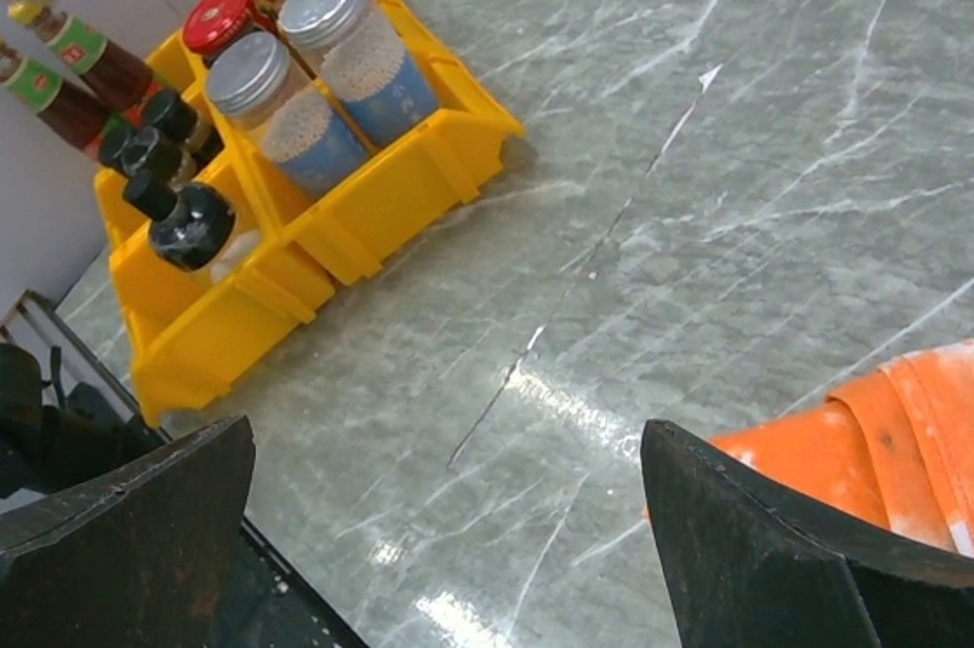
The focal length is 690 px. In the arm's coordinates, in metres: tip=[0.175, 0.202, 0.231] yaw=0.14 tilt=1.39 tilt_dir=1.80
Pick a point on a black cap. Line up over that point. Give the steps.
Black cap: at (146, 191)
Going straight down, the gripper lands at: (674, 588)
Error right in the picture ≈ -0.252 m
Error up in the picture ≈ 0.226 m
Picture right, in the arm's axes = (cos(yaw), sin(yaw)) = (cos(0.14), sin(0.14)) = (0.990, 0.140)
Picture up, in the arm's axes = (-sin(yaw), cos(yaw)) = (-0.140, 0.990)
Move = error right * picture right + error up * picture up = -0.252 * (0.990, 0.140) + 0.226 * (-0.140, 0.990) = (-0.281, 0.188) m
New position = tip + move = (0.175, 0.202) + (-0.281, 0.188) = (-0.106, 0.390) m
Distance to move = sqrt((-0.281)^2 + 0.188^2) = 0.338 m
Already lined up (within 0.02 m)? 0.338 >= 0.02, so no
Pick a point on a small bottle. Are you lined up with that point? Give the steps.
Small bottle: at (197, 231)
Going straight down, the gripper lands at: (674, 588)
Error right in the picture ≈ -0.245 m
Error up in the picture ≈ 0.217 m
Picture right, in the arm's axes = (cos(yaw), sin(yaw)) = (cos(0.14), sin(0.14)) = (0.990, 0.140)
Picture up, in the arm's axes = (-sin(yaw), cos(yaw)) = (-0.140, 0.990)
Move = error right * picture right + error up * picture up = -0.245 * (0.990, 0.140) + 0.217 * (-0.140, 0.990) = (-0.273, 0.181) m
New position = tip + move = (0.175, 0.202) + (-0.273, 0.181) = (-0.098, 0.383) m
Distance to move = sqrt((-0.273)^2 + 0.181^2) = 0.328 m
Lined up (within 0.02 m)? 0.328 >= 0.02, so no
